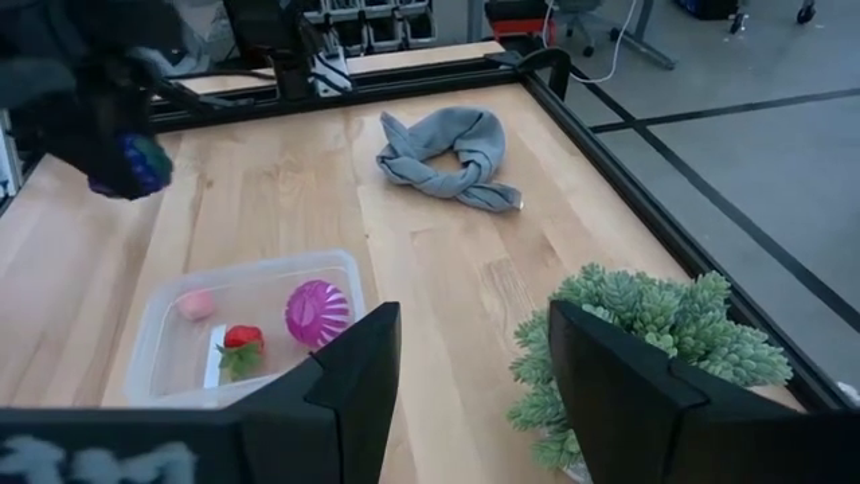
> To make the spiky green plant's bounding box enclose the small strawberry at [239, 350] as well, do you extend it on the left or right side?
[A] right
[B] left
B
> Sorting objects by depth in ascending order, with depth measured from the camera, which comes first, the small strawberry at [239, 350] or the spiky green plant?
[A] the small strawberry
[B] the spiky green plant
B
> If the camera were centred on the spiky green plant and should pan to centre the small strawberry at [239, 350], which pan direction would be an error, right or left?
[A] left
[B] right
B
